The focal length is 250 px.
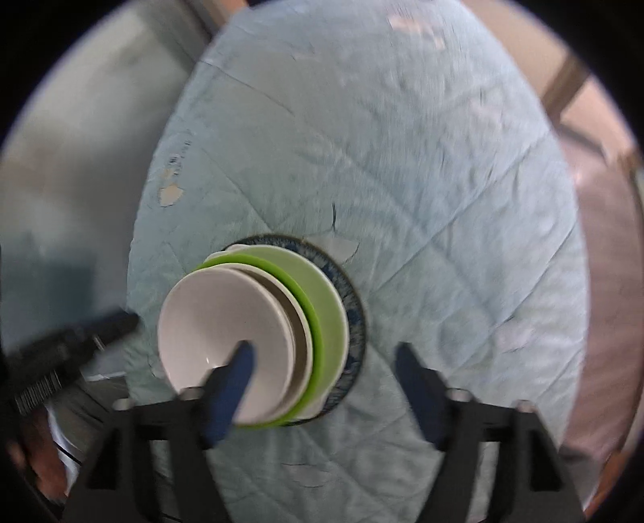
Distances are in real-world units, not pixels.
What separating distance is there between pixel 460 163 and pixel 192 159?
32.5cm

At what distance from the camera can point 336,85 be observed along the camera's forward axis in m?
0.246

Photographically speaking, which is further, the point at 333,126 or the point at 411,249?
the point at 333,126

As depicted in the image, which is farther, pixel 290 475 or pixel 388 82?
pixel 388 82

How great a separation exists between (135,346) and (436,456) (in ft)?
1.244

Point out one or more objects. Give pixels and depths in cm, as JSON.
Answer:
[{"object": "light blue quilted cloth", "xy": [402, 181], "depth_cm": 21.9}, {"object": "blue patterned plate", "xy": [354, 317], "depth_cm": 20.0}]

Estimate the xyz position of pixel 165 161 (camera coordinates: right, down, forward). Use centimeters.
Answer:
(-23.1, -16.8, 27.5)

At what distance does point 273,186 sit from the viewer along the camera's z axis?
24.1 centimetres

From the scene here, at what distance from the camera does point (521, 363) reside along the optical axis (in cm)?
17.8

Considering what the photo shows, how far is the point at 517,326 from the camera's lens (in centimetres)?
18.4

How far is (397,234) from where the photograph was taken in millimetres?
215

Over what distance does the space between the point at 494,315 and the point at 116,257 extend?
35.17 inches

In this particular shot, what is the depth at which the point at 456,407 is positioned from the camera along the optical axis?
66 millimetres

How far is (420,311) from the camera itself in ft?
0.669

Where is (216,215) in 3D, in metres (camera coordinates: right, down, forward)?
(-0.119, -0.068, 0.249)

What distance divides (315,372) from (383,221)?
5.71 inches

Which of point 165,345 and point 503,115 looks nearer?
point 165,345

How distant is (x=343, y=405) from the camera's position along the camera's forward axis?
0.203 metres
